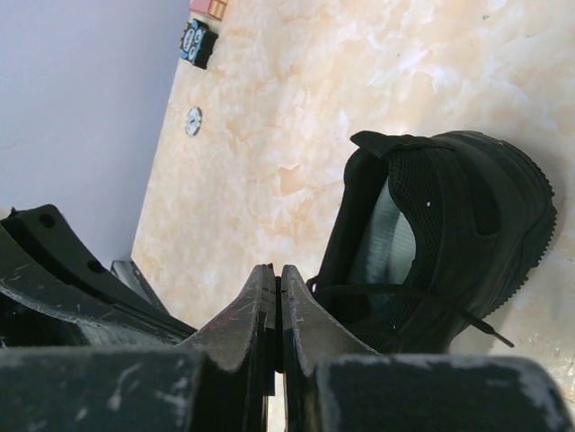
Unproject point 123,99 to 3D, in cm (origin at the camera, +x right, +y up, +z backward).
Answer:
(-26.0, 18.4, -61.5)

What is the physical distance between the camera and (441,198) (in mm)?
164

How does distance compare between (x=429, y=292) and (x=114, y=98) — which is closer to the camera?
(x=429, y=292)

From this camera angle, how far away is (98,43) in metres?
0.566

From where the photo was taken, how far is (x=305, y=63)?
37.4cm

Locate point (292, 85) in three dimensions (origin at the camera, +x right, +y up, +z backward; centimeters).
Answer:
(0.5, 12.9, -38.6)

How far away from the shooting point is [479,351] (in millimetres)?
233

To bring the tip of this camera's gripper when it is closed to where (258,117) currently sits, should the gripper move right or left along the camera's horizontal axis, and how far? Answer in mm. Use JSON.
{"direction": "left", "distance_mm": 28}

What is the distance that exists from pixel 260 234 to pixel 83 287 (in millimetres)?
233

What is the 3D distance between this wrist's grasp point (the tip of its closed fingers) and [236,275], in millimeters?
285

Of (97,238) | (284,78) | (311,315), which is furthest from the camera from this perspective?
(97,238)

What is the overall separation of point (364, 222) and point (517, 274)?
0.088m

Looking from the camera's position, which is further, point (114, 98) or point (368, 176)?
point (114, 98)

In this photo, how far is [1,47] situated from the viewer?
504mm

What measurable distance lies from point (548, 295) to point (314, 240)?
0.180m

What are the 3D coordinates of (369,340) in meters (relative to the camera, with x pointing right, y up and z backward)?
(0.038, -0.057, -0.179)

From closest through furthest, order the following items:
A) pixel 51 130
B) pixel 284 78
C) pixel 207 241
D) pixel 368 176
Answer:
1. pixel 368 176
2. pixel 284 78
3. pixel 207 241
4. pixel 51 130

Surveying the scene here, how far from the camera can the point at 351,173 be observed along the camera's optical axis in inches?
7.01

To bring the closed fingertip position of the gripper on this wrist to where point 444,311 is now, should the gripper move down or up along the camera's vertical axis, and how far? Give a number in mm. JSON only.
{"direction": "down", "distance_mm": 24}

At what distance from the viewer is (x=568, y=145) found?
0.209 m

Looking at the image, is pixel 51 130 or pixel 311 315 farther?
pixel 51 130

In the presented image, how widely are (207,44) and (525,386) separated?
1.792 feet

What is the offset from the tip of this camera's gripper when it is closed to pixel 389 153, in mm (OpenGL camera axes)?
(45, 47, -11)

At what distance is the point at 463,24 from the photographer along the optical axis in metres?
0.259

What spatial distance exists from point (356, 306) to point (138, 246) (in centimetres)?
52.0

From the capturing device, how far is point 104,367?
32 millimetres

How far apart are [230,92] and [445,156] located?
349 mm
